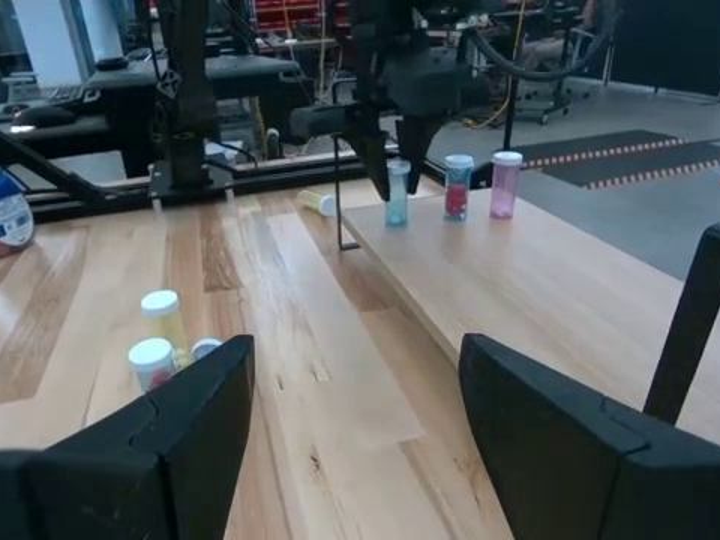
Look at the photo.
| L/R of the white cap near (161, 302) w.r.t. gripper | left |
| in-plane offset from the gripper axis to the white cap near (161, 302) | left by 12.3 centimeters, then down by 8.8 centimeters |
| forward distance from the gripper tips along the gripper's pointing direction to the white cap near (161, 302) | 22.4 centimeters |
